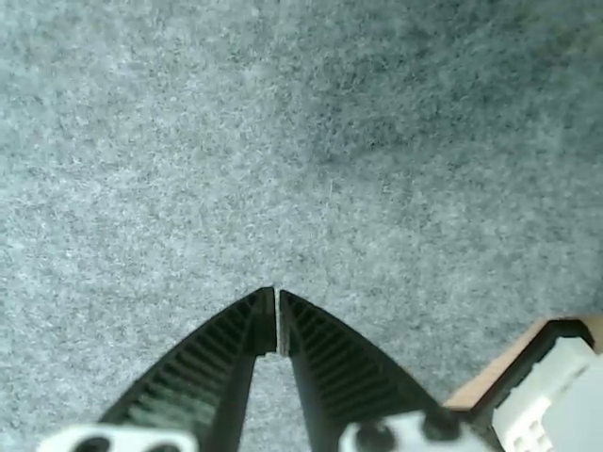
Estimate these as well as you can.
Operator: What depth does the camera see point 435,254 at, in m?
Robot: Somewhere near 0.177 m.
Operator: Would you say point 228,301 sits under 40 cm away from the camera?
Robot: yes
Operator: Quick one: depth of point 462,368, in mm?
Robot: I'd say 194 mm.
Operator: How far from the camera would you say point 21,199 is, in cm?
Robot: That's 18.3 cm.
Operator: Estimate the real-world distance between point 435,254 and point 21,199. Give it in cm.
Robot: Best guess: 17.8 cm.
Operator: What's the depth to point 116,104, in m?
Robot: It's roughly 0.165 m from the lens.
